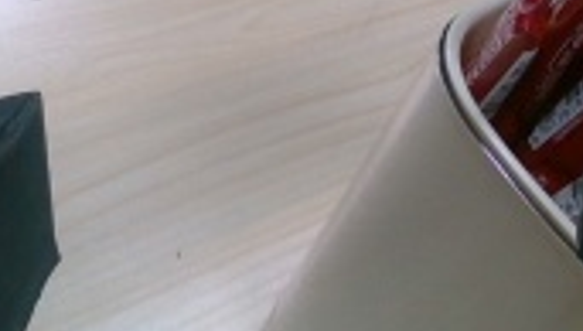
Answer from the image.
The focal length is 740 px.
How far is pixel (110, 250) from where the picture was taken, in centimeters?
Approximately 25.6 cm
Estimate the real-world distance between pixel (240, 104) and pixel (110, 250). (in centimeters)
Approximately 9.5 cm
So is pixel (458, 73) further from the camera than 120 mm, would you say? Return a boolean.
True
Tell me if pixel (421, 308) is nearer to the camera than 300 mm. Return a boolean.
True
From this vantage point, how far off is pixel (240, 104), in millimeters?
Approximately 321 mm
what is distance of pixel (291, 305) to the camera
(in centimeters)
Approximately 23.1 cm
